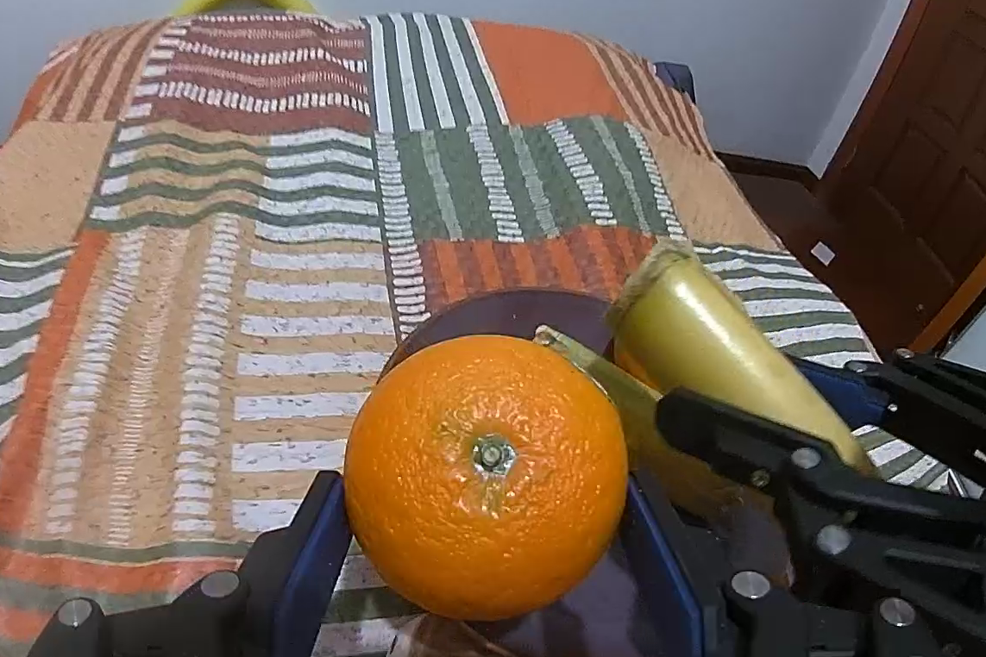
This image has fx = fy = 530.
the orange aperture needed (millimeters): 58
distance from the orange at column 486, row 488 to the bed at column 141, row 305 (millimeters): 220
